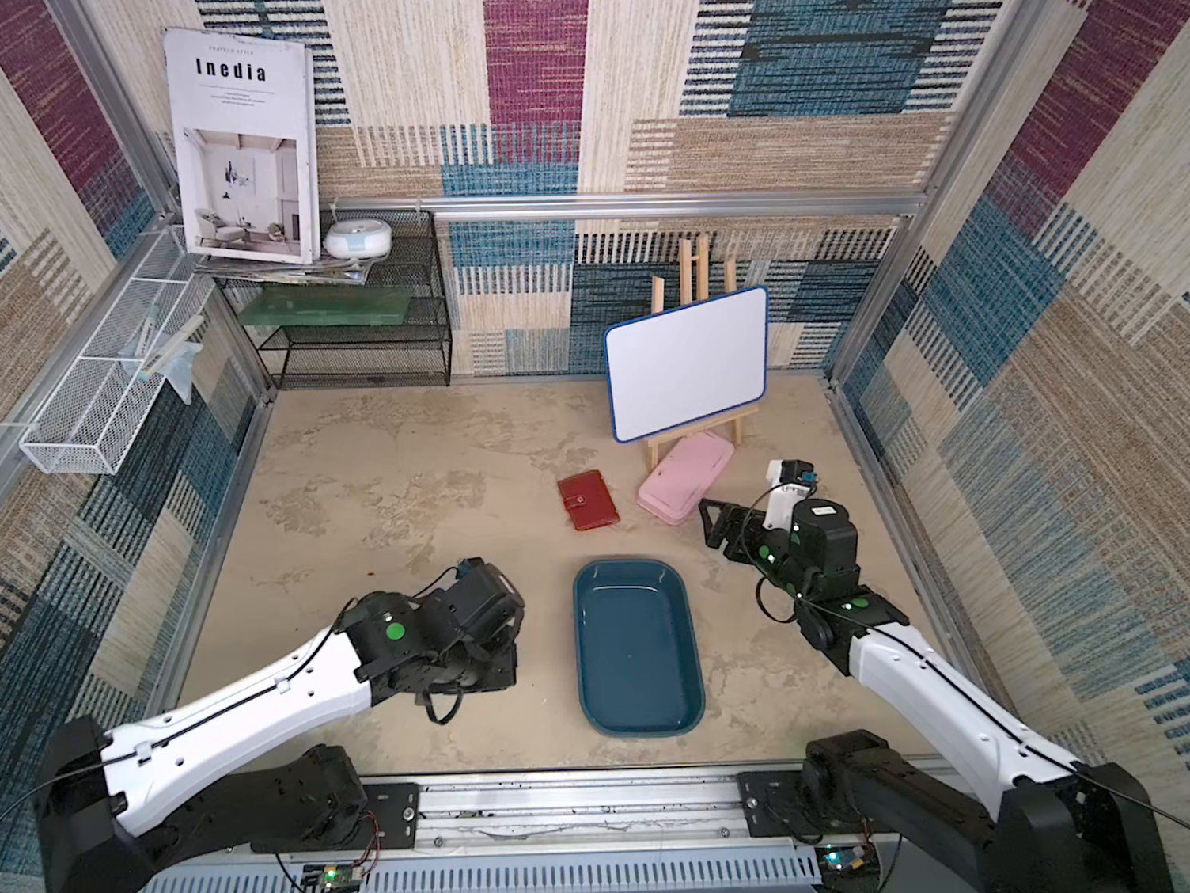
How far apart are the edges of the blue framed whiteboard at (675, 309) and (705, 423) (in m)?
0.219
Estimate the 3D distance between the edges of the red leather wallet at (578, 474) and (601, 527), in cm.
10.5
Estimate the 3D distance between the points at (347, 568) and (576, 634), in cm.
38.5
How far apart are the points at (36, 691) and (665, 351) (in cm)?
92.7
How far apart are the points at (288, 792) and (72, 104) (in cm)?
86.3
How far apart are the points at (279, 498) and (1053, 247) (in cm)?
118.8
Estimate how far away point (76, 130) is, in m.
0.771
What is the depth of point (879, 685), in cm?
56.4
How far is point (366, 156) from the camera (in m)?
0.904
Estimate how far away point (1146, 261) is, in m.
0.637
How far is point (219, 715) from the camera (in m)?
0.444
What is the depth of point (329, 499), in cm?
105.6
